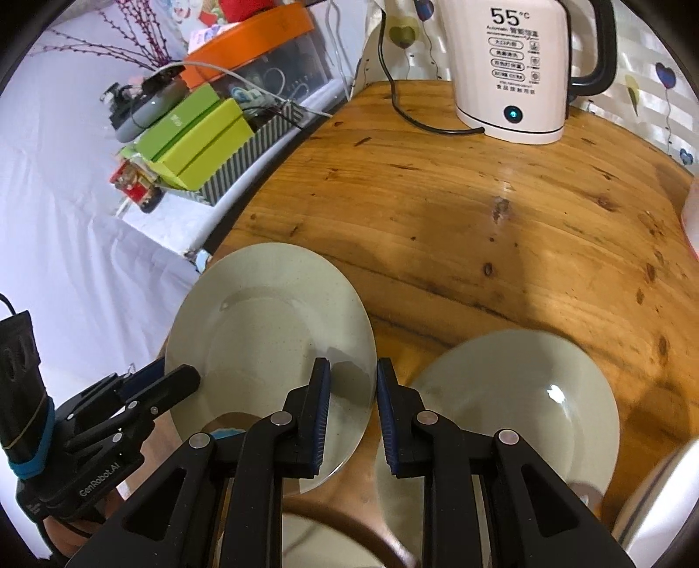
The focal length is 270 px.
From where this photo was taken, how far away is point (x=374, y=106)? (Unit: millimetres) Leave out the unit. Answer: 326
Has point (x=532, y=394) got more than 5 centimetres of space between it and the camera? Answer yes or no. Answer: yes
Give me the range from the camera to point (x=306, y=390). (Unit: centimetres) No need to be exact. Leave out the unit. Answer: 10
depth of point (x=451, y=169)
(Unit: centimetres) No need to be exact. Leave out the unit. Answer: 22
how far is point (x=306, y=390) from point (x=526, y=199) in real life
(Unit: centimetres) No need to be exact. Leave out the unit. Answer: 22
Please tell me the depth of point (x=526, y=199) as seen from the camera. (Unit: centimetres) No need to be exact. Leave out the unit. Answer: 18
